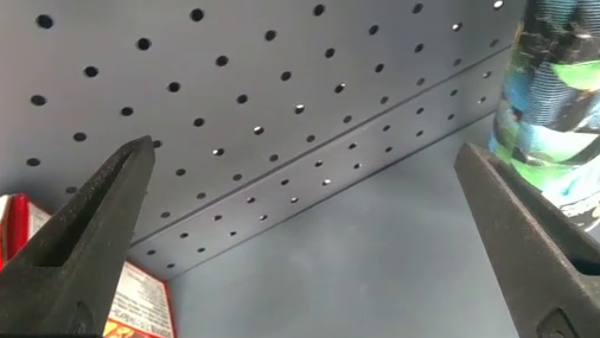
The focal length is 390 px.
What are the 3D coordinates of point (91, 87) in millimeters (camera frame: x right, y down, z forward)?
(-88, -35, 159)

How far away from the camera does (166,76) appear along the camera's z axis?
171mm

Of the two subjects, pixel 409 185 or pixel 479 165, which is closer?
pixel 479 165

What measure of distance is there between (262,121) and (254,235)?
10.3 cm

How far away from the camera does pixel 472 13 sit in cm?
22.1

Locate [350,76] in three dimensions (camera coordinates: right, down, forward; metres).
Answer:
(0.027, -0.051, 0.216)

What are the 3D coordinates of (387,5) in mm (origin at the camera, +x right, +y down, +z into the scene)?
(42, -80, 194)

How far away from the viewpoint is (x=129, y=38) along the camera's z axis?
0.498 ft

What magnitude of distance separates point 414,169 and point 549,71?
0.480ft

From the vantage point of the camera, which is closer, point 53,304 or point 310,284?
point 53,304

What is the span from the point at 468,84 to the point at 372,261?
13.2cm

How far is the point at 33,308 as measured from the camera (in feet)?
0.218

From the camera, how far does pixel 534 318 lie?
93 mm

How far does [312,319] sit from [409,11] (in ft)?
0.608

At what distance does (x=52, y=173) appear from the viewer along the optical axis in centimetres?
17.9

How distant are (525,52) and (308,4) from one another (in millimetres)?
89

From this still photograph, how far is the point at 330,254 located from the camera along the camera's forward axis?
265 millimetres

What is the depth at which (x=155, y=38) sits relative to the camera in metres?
0.156

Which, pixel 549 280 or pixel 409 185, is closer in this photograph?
pixel 549 280

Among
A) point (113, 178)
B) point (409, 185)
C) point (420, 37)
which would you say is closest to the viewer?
point (113, 178)

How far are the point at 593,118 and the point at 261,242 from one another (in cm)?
20.1

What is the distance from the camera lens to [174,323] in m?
0.260

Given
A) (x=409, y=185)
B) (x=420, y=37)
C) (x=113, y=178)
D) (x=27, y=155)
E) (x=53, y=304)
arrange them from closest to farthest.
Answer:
(x=53, y=304)
(x=113, y=178)
(x=27, y=155)
(x=420, y=37)
(x=409, y=185)
